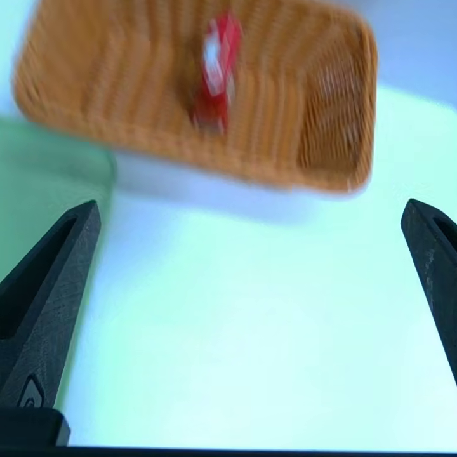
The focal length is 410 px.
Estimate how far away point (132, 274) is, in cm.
37.2
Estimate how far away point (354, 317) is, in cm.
41.1
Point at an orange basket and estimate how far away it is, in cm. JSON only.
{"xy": [105, 78], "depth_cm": 41.0}
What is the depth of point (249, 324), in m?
0.38
